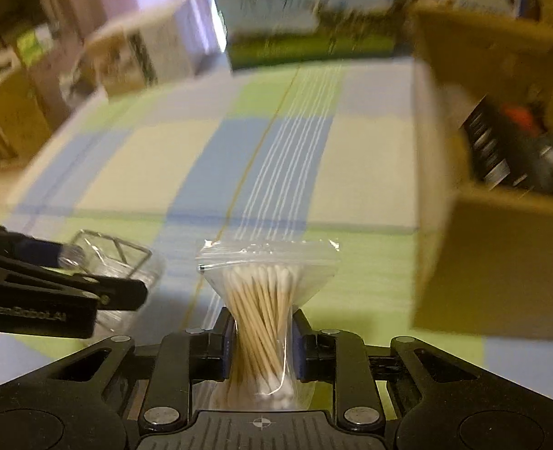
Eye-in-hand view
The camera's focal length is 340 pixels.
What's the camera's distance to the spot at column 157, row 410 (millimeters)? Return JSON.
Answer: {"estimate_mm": 57}
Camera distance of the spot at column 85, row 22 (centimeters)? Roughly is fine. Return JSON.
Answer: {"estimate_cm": 136}
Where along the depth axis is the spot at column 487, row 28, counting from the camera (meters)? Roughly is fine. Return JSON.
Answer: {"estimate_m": 0.30}
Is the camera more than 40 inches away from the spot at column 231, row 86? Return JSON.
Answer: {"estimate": false}
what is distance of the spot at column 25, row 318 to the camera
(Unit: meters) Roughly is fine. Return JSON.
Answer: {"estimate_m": 0.10}
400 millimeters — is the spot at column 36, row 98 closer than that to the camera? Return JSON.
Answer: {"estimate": false}
